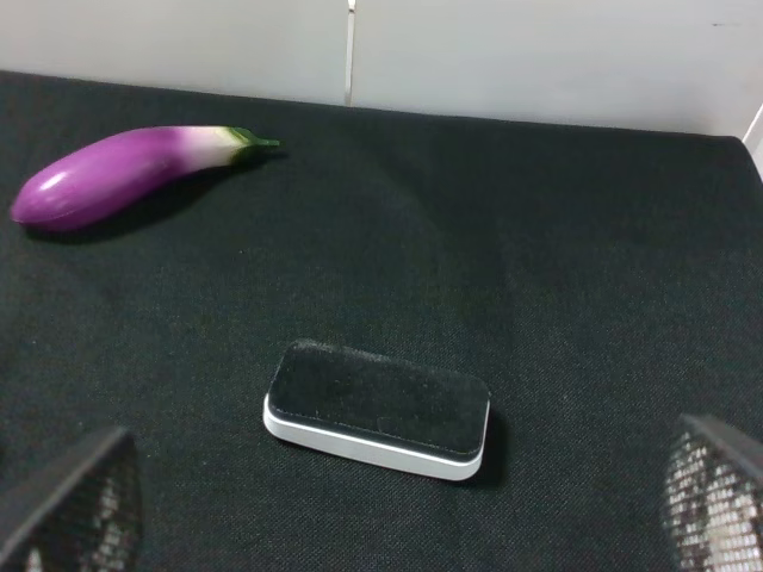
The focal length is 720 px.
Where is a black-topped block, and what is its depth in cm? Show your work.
Location: (376, 411)
Edge pixels: (271, 385), (486, 435)
Apparent span = √((486 - 271)² + (435 - 385)²) = 221 px
Actual span ≈ 12.3 cm
Depth = focal length · actual span / apparent span = 720 · 12.3 / 221 = 40.1 cm
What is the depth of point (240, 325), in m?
0.474
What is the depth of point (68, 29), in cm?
63.2
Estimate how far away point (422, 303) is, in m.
0.504
